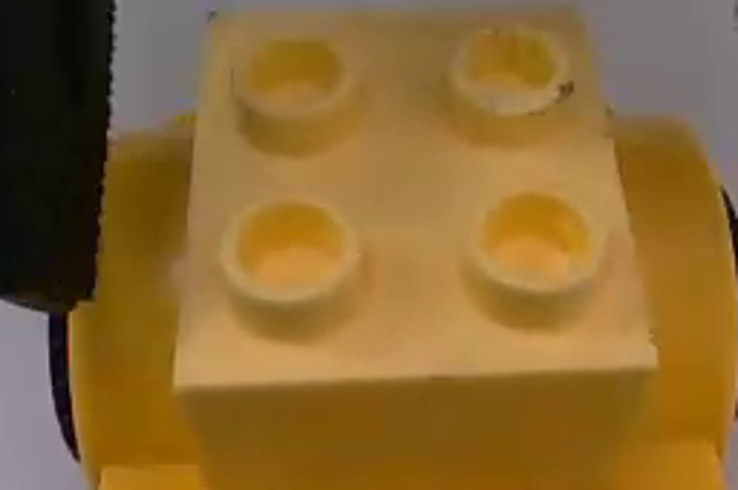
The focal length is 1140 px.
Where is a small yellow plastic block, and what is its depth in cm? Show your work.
Pixel: (413, 306)
Endpoints: (186, 261), (635, 252)
Apparent size = √((635 - 186)² + (261 - 252)²) = 449 px
Physical size ≈ 3.2 cm
Distance from the camera = focal length × physical size / apparent size = 1140 × 3.2 / 449 = 8.1 cm
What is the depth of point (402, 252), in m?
0.080
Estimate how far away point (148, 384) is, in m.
0.091
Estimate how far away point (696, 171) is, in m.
0.100
